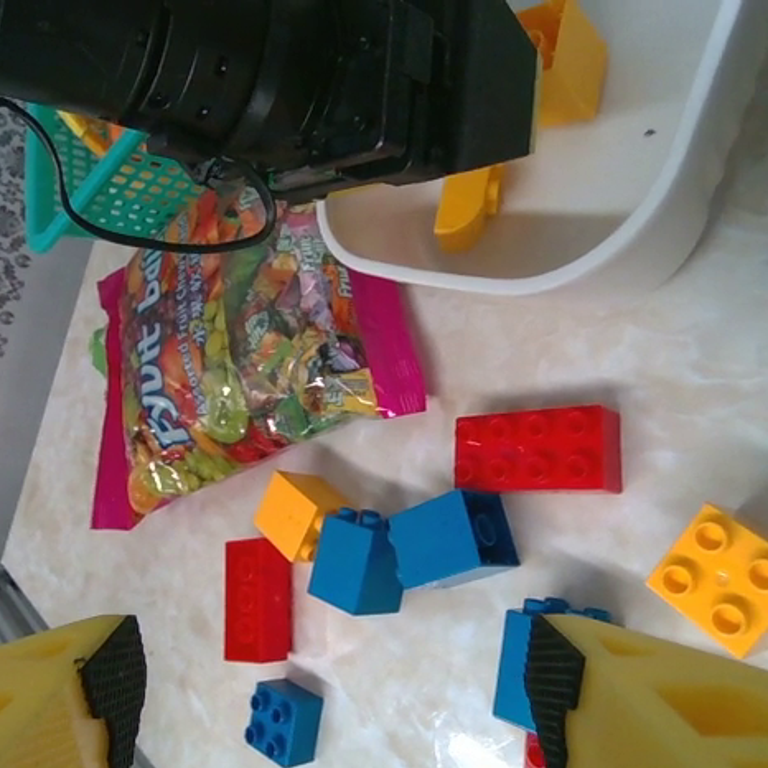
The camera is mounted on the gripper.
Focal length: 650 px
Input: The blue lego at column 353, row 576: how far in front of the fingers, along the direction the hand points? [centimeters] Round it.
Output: 16 cm
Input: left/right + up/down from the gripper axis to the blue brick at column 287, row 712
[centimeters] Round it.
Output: Left 2 cm and down 20 cm
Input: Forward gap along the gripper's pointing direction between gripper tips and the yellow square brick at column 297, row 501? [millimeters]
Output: 199 mm
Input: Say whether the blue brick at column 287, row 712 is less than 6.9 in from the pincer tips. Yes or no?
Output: No
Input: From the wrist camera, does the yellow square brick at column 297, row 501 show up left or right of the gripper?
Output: Left
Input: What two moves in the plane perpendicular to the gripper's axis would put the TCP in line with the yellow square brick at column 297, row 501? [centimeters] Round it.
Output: Left 2 cm and down 11 cm
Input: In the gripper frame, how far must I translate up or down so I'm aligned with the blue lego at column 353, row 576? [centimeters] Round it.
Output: Down 12 cm
